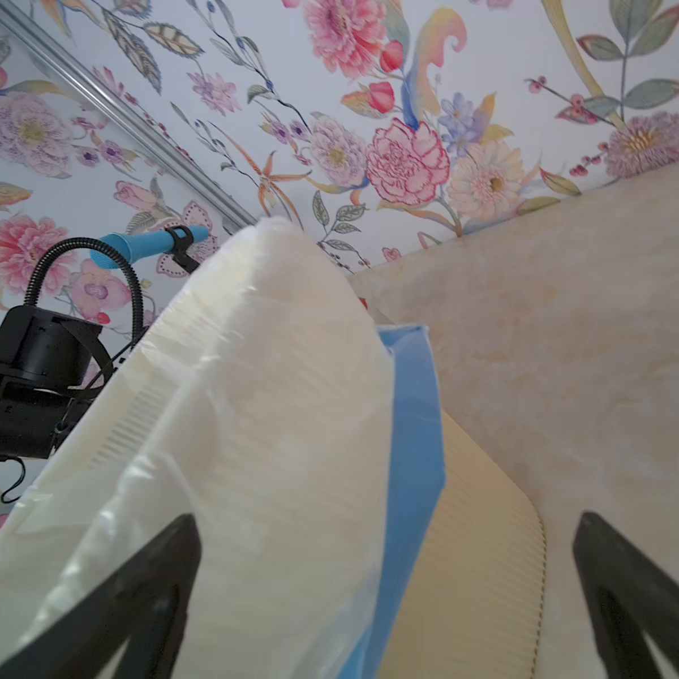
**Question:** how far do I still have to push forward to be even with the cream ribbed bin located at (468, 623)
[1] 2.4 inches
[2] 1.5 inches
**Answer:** 1

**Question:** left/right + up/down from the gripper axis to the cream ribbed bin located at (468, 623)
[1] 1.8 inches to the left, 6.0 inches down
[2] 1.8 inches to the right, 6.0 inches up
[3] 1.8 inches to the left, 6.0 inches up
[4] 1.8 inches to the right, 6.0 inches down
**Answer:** 4

